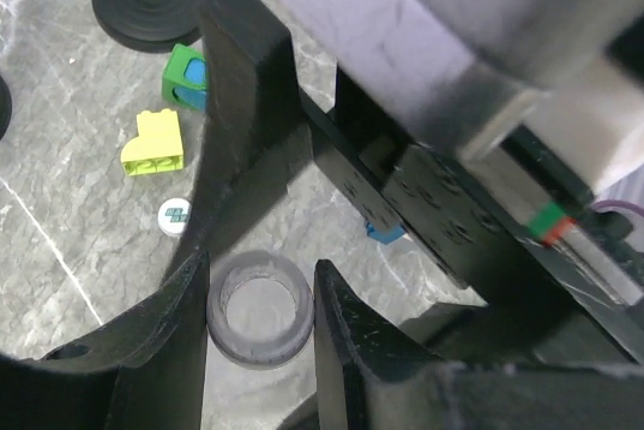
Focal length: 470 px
With respect to the white cap near 174,211, the fingertips show up on the right side of the frame.
The correct sideways move for the gripper to line up with the yellow-green block near 156,151 is to the left.
